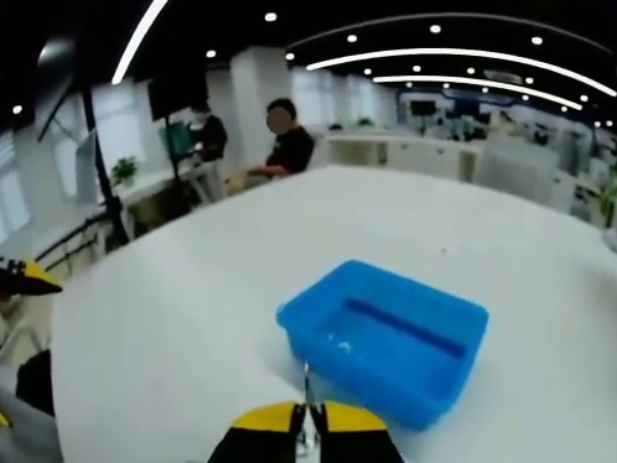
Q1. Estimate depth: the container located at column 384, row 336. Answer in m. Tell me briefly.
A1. The container located at column 384, row 336 sits 0.25 meters from the camera.

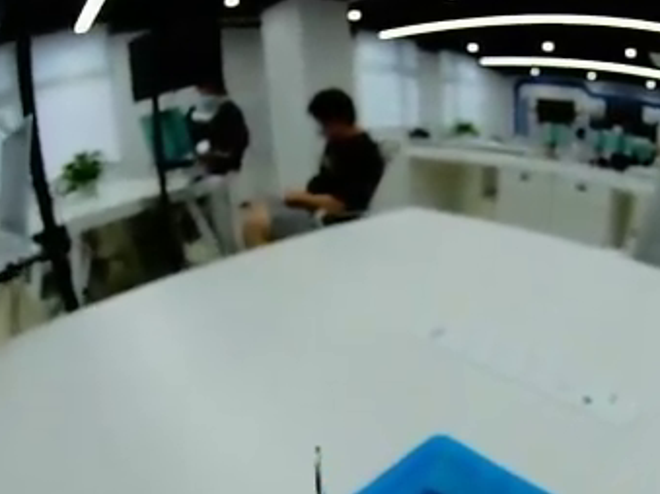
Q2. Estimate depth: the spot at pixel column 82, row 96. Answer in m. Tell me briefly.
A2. The spot at pixel column 82, row 96 sits 3.33 meters from the camera.

